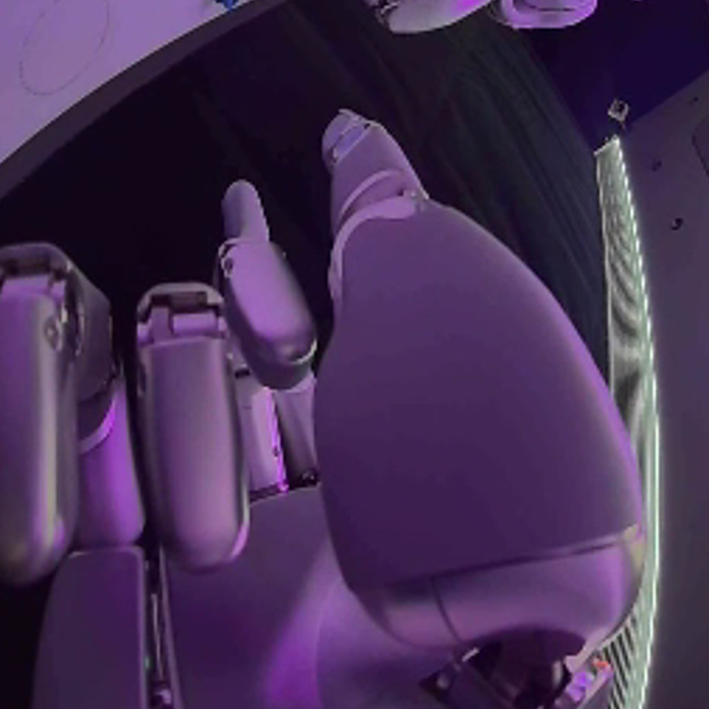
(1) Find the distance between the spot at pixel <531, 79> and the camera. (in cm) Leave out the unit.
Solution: 195.1
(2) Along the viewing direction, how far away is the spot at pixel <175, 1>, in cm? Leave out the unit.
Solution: 21.2
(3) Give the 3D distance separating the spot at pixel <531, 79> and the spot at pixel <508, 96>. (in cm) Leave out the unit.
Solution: 57.5
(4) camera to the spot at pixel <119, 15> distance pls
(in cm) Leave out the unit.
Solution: 17.5
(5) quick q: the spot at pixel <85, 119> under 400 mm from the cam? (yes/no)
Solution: Yes.
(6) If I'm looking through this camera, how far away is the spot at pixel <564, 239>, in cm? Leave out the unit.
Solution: 177.9
